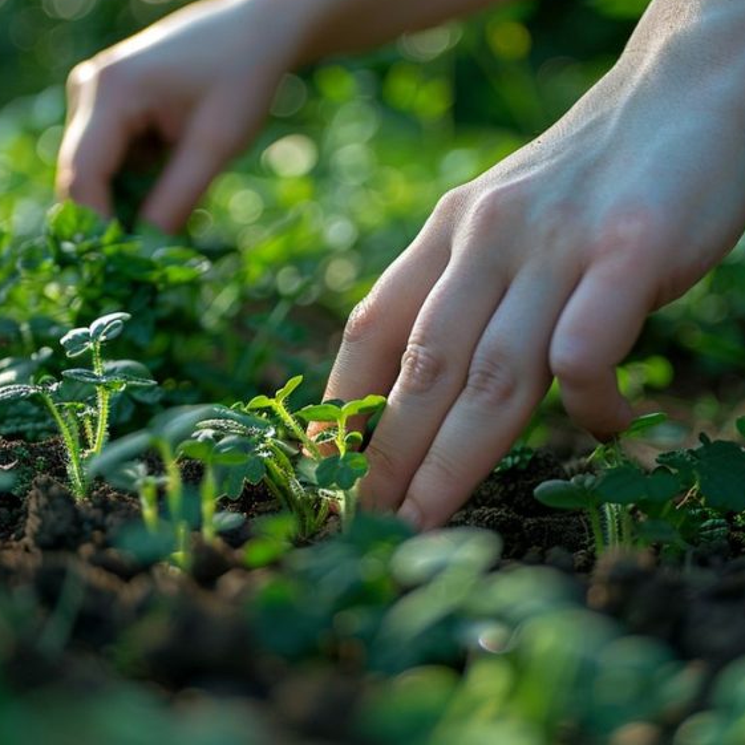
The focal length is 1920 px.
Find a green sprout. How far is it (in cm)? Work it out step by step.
Location: (299, 452)
Edge pixels: (209, 418), (360, 478)
Size in the image = sqrt((360 - 209)**2 + (478 - 418)**2) = 162 px
True size ~ 5.4 cm
Distance = focal length * true size / size in the image = 1920 * 5.4 / 162 = 64.0 cm
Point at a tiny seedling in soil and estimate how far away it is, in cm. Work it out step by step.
Location: (80, 414)
Edge pixels: (73, 492), (102, 315)
Size in the image = sqrt((102 - 73)**2 + (492 - 315)**2) = 179 px
True size ~ 6.1 cm
Distance = focal length * true size / size in the image = 1920 * 6.1 / 179 = 65.4 cm
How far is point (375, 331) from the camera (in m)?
0.677
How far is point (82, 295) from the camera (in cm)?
77.5
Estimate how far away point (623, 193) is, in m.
0.635
